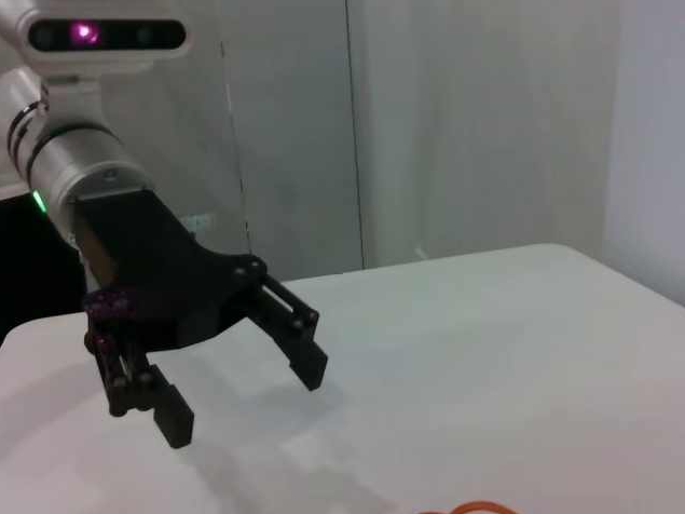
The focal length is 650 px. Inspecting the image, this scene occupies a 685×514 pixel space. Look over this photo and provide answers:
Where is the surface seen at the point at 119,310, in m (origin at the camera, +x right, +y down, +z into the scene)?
(-0.094, 0.023, 0.278)

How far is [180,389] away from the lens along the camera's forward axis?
51.3cm

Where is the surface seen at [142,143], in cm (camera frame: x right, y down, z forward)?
(-59.6, -34.0, 197.1)

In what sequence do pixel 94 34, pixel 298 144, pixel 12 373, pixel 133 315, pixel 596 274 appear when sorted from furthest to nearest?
pixel 298 144, pixel 596 274, pixel 12 373, pixel 94 34, pixel 133 315

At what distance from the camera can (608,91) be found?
795 mm

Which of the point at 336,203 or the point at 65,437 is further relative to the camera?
the point at 336,203

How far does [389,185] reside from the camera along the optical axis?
1825 millimetres

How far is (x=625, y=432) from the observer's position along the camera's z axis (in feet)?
1.447

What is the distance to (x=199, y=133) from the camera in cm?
201.6

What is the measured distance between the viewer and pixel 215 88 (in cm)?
200.1

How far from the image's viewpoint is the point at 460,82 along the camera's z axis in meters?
1.256

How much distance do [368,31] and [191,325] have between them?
164.5 centimetres

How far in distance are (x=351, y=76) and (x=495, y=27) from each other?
102.8 centimetres

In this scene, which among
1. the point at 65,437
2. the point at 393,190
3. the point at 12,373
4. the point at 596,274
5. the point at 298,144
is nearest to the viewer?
the point at 65,437

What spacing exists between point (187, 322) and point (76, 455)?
8.47 inches

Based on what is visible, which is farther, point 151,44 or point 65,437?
point 65,437

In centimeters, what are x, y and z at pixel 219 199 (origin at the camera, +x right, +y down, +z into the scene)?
(-39.3, -18.5, 209.3)

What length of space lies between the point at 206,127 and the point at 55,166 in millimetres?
1733

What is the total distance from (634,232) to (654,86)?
6.09 inches

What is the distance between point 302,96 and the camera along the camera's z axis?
2.083 meters

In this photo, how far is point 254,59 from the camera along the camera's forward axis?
2.018 m

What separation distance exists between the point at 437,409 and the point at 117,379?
0.273 metres

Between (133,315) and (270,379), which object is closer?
(133,315)
